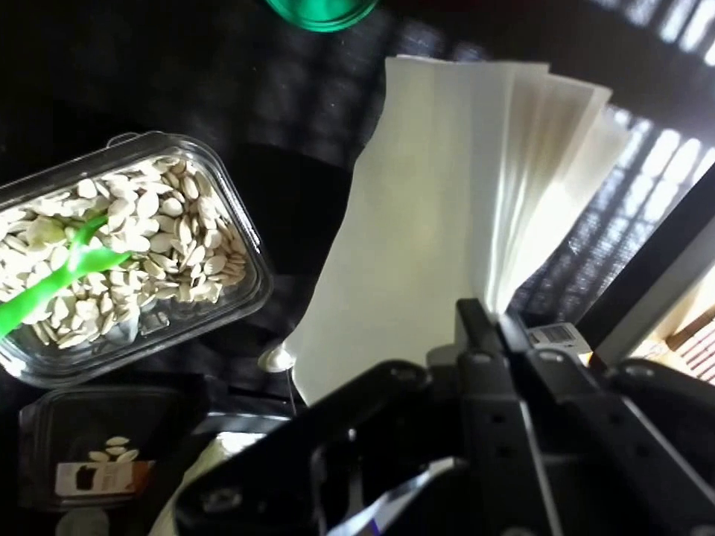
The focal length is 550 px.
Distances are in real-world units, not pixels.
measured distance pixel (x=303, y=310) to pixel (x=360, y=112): 19.0 centimetres
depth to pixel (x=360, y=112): 40.4 centimetres
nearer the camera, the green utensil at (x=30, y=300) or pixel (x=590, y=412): pixel (x=590, y=412)
